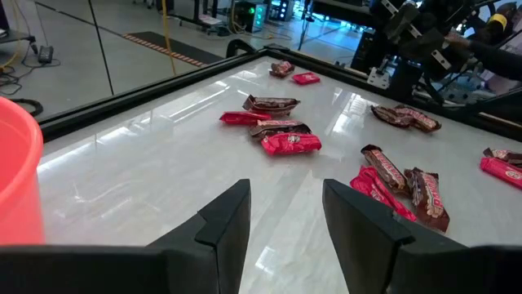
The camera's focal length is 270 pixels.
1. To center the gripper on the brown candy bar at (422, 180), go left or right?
Right for the brown candy bar at (422, 180).
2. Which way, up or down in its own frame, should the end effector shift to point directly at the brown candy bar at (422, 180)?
The gripper should go down.
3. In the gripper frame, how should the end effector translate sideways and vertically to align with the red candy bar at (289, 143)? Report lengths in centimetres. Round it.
It's 2 centimetres right and 6 centimetres down in the gripper's frame.
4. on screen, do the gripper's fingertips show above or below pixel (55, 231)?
In the 2D image, the gripper's fingertips are above pixel (55, 231).
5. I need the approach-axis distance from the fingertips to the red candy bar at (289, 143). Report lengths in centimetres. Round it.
About 24 centimetres along the axis.
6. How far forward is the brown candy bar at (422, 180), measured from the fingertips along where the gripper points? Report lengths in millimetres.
Approx. 201 millimetres.
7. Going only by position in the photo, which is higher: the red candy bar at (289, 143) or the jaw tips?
The red candy bar at (289, 143) is higher in the photo.
